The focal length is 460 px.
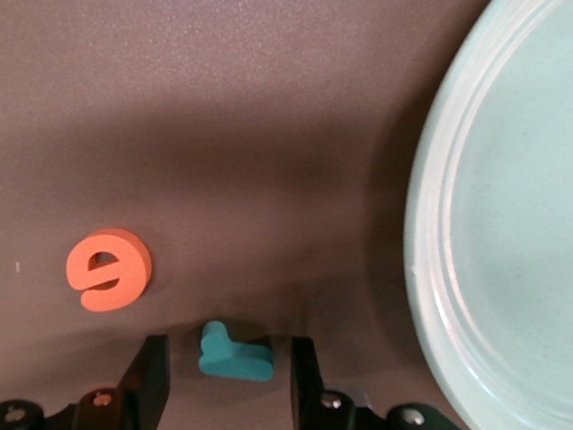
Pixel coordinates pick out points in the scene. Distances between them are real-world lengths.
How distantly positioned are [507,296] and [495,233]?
2.3 centimetres

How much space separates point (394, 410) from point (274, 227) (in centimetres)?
6.4

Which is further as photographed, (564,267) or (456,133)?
(564,267)

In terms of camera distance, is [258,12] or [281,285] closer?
[258,12]

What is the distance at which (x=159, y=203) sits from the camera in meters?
0.146

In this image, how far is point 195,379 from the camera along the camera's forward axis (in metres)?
0.163

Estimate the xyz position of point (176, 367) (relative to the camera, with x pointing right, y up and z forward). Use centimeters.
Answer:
(-3.9, -5.4, 16.1)

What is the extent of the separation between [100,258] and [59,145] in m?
0.038

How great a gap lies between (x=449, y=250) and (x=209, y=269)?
0.256ft

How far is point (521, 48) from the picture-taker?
13.6 centimetres

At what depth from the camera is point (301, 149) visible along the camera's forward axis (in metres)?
0.144

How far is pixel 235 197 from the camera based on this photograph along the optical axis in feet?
0.481

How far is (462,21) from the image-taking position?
13.6 centimetres

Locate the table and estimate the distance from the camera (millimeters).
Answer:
(236, 52), 135 millimeters

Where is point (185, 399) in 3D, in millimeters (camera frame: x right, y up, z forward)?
(-36, -66, 165)

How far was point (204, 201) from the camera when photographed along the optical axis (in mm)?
146

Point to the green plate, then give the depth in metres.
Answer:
(546, 220), 0.153 metres

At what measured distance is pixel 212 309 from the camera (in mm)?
156
